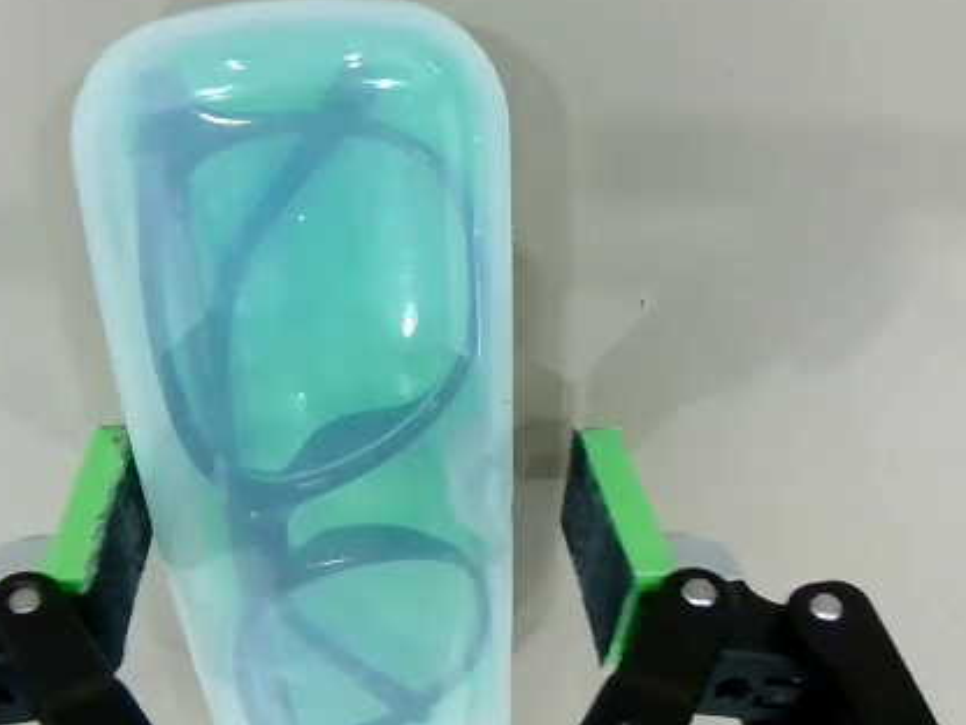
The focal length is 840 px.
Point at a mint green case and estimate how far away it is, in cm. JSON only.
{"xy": [291, 161], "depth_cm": 11.9}
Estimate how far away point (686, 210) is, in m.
0.142
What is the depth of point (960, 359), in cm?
15.6
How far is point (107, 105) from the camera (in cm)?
11.5
